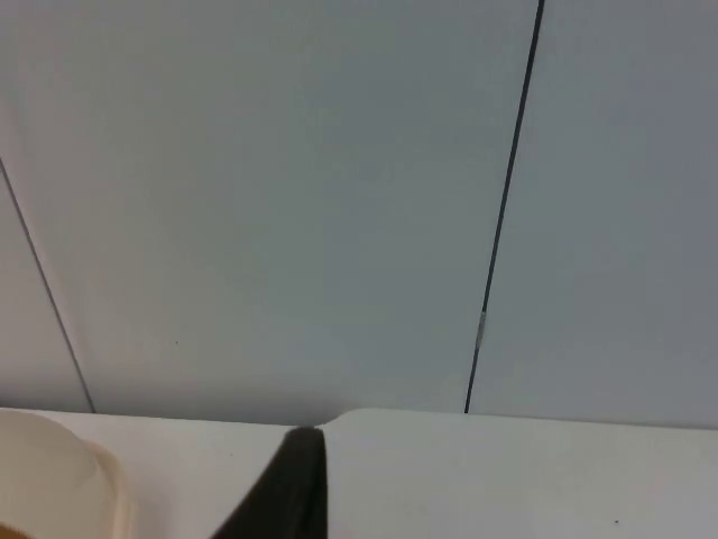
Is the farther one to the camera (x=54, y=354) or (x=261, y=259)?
(x=54, y=354)

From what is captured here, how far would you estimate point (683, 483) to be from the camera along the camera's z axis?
0.670 metres

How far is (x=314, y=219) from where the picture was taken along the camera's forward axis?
569 mm

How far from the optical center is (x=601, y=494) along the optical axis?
65.7 centimetres

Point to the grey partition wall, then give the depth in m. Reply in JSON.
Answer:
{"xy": [337, 202], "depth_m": 0.555}

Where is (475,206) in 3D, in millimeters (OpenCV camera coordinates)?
(95, -67, 552)

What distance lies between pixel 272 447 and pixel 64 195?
310 mm

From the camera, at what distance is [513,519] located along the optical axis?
634mm

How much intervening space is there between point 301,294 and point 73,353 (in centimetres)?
24.9

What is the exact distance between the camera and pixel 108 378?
2.346ft

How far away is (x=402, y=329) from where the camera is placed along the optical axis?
0.652 meters

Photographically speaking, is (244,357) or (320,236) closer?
(320,236)

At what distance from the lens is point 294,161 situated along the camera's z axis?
531mm

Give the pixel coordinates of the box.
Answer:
[56, 477]

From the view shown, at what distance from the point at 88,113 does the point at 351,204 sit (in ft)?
0.686

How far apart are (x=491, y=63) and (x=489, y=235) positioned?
15.0cm

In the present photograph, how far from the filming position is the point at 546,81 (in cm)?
47.7

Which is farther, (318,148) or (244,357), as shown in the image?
(244,357)

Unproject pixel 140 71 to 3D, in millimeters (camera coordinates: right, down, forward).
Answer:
(-153, -153, 486)
